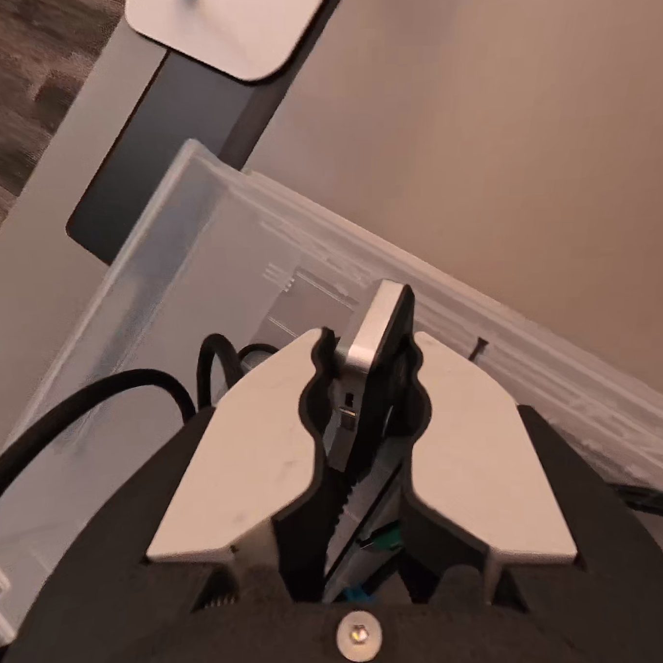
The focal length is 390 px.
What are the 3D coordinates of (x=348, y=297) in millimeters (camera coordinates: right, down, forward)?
(13, -19, 250)

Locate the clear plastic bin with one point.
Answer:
(188, 260)

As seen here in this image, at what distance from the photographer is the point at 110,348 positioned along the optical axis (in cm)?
19.2

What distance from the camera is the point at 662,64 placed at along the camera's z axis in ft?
0.693

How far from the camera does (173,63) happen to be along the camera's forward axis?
338 mm

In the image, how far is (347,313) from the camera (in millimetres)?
248

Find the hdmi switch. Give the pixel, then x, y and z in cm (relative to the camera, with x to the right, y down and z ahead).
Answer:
[380,346], at (1.6, 0.6, 11.5)

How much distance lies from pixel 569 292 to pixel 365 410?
154mm

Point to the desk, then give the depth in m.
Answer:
[613,123], 0.214 m

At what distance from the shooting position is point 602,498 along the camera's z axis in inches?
2.51

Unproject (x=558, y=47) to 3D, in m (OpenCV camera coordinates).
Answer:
(0.136, -0.165, 0.233)

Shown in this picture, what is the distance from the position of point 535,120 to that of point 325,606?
27.0 centimetres

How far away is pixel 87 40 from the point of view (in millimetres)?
1554

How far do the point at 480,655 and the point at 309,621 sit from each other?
2.2 cm

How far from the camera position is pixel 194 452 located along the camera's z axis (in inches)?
3.28

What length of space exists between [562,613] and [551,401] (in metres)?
0.168

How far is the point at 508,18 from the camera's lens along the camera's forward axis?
24.8 cm
